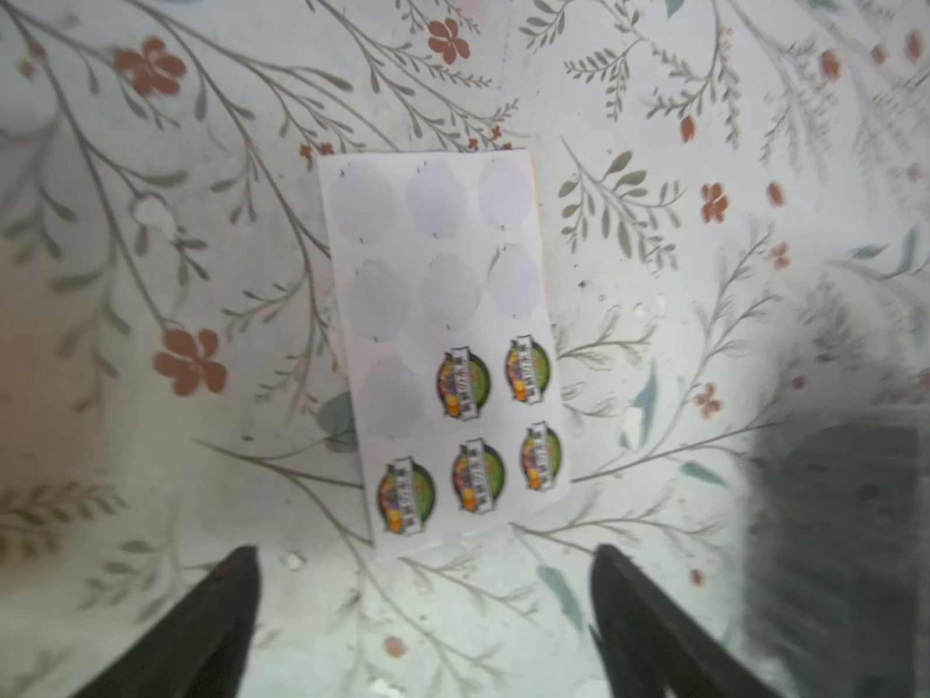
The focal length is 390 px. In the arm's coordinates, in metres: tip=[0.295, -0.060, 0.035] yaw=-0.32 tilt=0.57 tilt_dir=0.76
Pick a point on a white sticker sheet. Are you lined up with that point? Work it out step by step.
White sticker sheet: at (440, 350)
Spot straight below the gripper: (407, 516)
Offset right in the picture ≈ 0.012 m
Offset up in the picture ≈ 0.050 m
Picture right, in the arm's axes = (cos(yaw), sin(yaw)) = (cos(-0.32), sin(-0.32)) = (0.949, -0.315)
Picture up, in the arm's axes = (-sin(yaw), cos(yaw)) = (0.315, 0.949)
Move = offset right × picture right + offset up × picture up = 0.012 × (0.949, -0.315) + 0.050 × (0.315, 0.949) = (0.027, 0.044) m
Goal = tip + move = (0.295, -0.060) + (0.027, 0.044) = (0.322, -0.016) m
Distance to move = √(0.027² + 0.044²) = 0.052 m
Lined up (within 0.02 m)? 0.052 ≥ 0.02, so no
